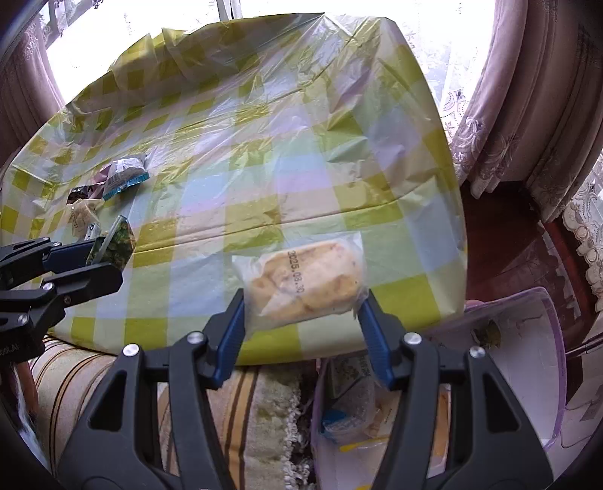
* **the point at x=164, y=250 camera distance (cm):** 20.6
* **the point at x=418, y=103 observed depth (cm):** 18.2
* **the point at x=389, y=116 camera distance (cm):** 21.3
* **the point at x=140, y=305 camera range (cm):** 17.4
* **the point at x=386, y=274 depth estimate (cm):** 18.0
